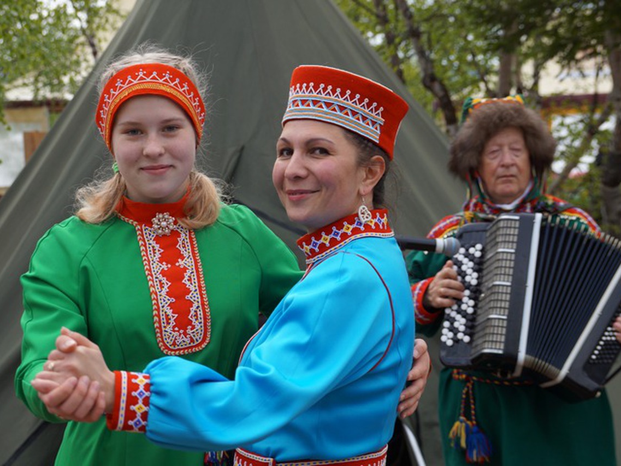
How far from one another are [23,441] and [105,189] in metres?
1.46

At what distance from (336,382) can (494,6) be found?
17.7 ft

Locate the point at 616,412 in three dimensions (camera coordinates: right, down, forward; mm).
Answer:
(1581, 929, 3811)

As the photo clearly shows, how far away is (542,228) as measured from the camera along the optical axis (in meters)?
2.90

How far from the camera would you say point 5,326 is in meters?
3.36

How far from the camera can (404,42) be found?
382 inches

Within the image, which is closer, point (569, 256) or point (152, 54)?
point (152, 54)

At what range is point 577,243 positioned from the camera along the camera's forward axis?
292cm

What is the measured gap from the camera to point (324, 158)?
1.72m

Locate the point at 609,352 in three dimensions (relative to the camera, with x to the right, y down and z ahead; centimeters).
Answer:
(114, 46, 282)

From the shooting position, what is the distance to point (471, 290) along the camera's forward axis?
295cm

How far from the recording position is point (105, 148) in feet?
11.6

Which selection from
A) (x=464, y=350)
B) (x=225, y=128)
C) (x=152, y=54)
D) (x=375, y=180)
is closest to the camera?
(x=375, y=180)

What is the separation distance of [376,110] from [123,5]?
821 inches

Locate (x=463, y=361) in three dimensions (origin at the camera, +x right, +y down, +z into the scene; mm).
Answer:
(595, 497, 2859)

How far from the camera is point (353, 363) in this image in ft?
4.96

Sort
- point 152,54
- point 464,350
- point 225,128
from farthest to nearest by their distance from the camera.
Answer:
point 225,128, point 464,350, point 152,54

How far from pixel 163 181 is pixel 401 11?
5502 mm

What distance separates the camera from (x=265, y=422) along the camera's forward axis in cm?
142

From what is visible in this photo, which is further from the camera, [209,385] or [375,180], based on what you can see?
[375,180]

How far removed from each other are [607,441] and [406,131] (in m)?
1.98

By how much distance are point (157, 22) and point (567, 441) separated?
2710 mm

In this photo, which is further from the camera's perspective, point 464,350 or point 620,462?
point 620,462
